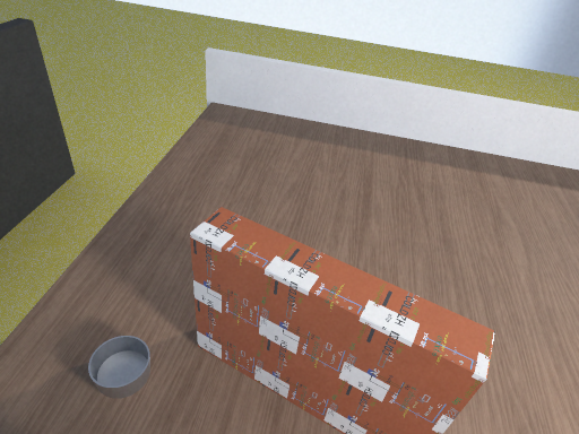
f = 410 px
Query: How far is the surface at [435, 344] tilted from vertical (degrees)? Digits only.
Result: 90
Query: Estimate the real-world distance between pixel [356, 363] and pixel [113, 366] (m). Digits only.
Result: 0.254
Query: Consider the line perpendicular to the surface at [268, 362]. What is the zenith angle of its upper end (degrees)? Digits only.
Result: 90
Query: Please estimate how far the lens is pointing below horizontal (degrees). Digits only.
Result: 39
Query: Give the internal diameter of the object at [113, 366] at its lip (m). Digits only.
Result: 0.053
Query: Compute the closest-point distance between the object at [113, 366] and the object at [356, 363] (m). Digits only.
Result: 0.049
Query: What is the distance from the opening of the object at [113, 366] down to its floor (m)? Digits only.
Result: 0.022
